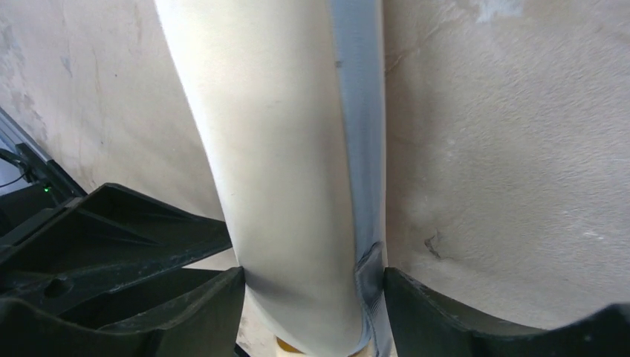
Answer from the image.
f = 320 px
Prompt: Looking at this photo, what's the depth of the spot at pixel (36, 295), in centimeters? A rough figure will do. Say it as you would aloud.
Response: Thirteen centimetres.

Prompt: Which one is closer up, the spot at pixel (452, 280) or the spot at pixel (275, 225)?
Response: The spot at pixel (275, 225).

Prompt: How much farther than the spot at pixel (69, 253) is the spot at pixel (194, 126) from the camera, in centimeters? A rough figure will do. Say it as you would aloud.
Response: Six centimetres.

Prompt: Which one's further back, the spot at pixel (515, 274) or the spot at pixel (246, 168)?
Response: The spot at pixel (515, 274).

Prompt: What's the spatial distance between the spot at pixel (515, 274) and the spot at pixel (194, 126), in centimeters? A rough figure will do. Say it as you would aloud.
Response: Twenty centimetres.

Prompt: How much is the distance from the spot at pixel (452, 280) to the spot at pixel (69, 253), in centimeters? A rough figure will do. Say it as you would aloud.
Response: Nineteen centimetres.

